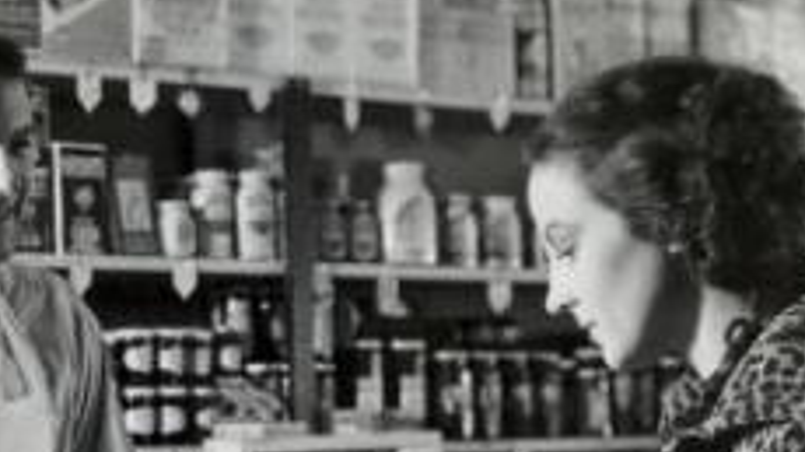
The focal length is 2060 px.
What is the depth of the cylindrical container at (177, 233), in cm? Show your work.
Opposite edges: (176, 199), (178, 259)
Real size: about 15.5 cm
Size in the image = sqrt((178 - 176)^2 + (259 - 199)^2) = 60 px
Depth = focal length * real size / size in the image = 2060 * 15.5 / 60 = 532.2 cm
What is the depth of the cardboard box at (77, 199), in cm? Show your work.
Opposite edges: (80, 142), (83, 255)
Real size: about 28.3 cm
Size in the image = sqrt((83 - 80)^2 + (255 - 142)^2) = 113 px
Depth = focal length * real size / size in the image = 2060 * 28.3 / 113 = 515.9 cm
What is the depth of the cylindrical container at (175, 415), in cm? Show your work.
Opposite edges: (175, 387), (175, 443)
Real size: about 14.4 cm
Size in the image = 443 - 387 = 56 px
Depth = focal length * real size / size in the image = 2060 * 14.4 / 56 = 529.7 cm
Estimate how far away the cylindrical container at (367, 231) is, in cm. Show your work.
Opposite edges: (365, 199), (365, 262)
Real size: about 17.4 cm
Size in the image = 262 - 199 = 63 px
Depth = focal length * real size / size in the image = 2060 * 17.4 / 63 = 569.0 cm
